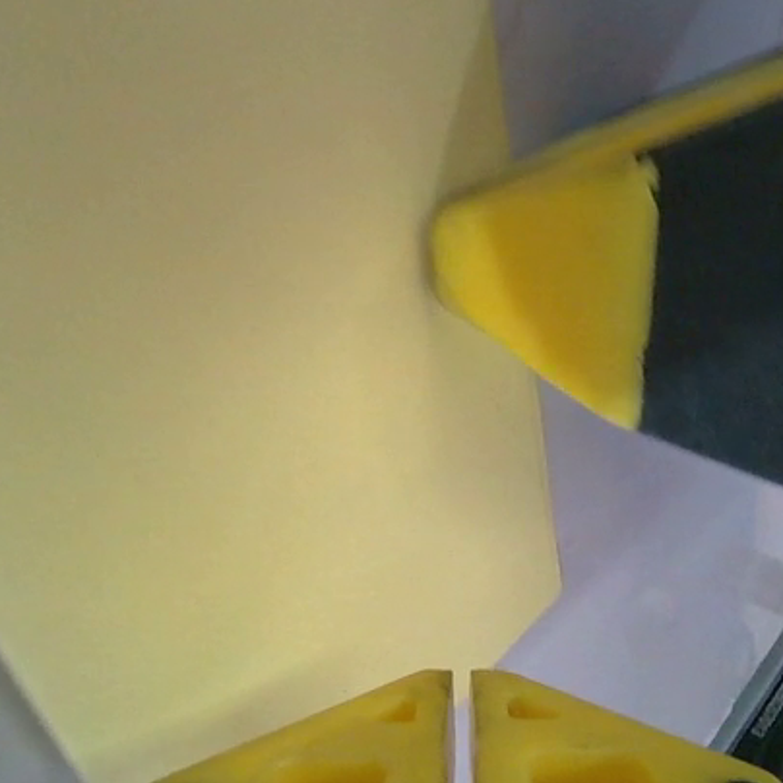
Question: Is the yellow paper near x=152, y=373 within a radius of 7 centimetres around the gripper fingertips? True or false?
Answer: True.

